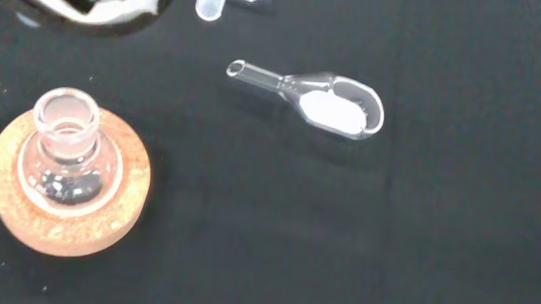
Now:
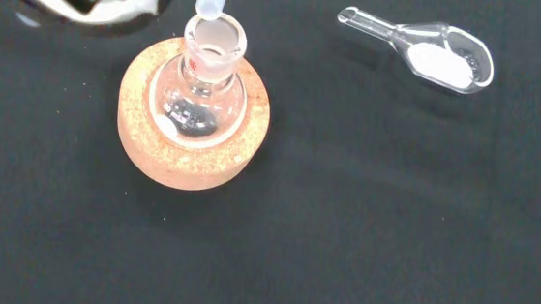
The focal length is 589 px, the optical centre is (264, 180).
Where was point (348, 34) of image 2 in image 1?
[240, 86]
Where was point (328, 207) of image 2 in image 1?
[219, 263]
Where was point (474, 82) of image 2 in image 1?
[364, 130]
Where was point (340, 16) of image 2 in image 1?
[229, 70]
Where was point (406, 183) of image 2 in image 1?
[300, 233]
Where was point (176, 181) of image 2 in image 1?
[53, 250]
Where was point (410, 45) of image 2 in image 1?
[300, 96]
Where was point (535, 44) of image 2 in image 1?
[430, 84]
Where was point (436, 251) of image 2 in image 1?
[330, 300]
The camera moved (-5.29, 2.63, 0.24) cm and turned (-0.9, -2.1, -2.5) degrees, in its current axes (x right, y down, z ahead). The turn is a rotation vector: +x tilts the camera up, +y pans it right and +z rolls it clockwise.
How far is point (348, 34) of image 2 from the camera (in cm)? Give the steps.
Same point in image 1: (240, 86)
Lens distortion: small
Corrected for the turn = (240, 86) rotated by (0.9, 2.1, 2.5) degrees = (266, 76)
Parallax in x = 266 − 348 = -82 px
Pixels from centre = 266 − 264 = 2 px
Depth = (focal length × move right − pixels from centre × move ahead) / parallax = (589 × (-5.29) − 2 × 0.24) / (-82) = (-3115.81 − 0.48) / (-82) = -3116.29 / (-82) = 38.0 cm
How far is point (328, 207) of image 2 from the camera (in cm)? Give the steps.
Same point in image 1: (219, 263)
Lens distortion: small
Corrected for the turn = (219, 263) rotated by (0.9, 2.1, 2.5) degrees = (237, 252)
Parallax in x = 237 − 328 = -91 px
Pixels from centre = 237 − 264 = -27 px
Depth = (focal length × move right − pixels from centre × move ahead) / parallax = (589 × (-5.29) − (-27) × 0.24) / (-91) = (-3115.81 − (-6.48)) / (-91) = -3109.33 / (-91) = 34.2 cm
